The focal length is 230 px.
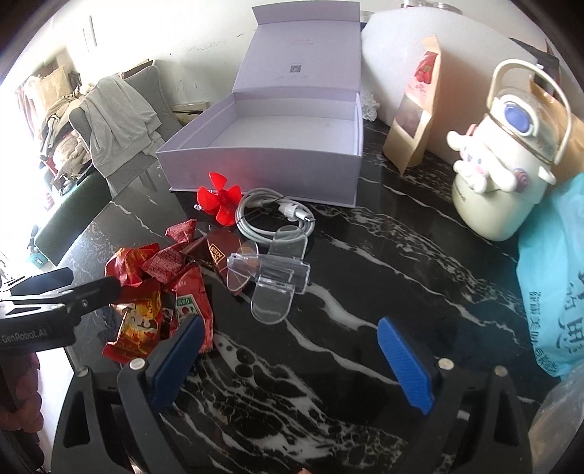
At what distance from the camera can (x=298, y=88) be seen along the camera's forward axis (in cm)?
29.8

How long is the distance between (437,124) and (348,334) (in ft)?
1.019

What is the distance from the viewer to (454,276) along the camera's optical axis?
0.527 ft

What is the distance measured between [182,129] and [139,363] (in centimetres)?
27.7

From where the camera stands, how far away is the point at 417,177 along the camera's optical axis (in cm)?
23.8

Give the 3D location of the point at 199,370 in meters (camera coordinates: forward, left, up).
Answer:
(0.135, 0.065, -0.084)

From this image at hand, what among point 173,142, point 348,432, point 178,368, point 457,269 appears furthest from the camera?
point 173,142

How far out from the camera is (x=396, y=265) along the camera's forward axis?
0.567 ft

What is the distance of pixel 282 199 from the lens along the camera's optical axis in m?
0.203

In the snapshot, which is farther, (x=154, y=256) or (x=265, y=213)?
(x=265, y=213)

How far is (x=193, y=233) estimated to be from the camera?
19.1cm

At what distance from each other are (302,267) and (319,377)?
76 mm

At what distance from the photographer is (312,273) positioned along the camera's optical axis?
0.175 metres

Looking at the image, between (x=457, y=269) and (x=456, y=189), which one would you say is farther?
(x=456, y=189)

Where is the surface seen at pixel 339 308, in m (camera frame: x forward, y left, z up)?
(0.156, -0.036, -0.041)

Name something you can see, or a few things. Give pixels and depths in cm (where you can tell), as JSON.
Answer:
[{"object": "clear plastic stand", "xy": [270, 277]}, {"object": "black marble table", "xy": [365, 255], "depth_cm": 18.0}, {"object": "open white box", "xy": [277, 146]}, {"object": "white cable", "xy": [262, 215]}]

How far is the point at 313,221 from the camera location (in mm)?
186

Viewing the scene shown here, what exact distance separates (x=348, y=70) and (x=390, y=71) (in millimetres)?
71
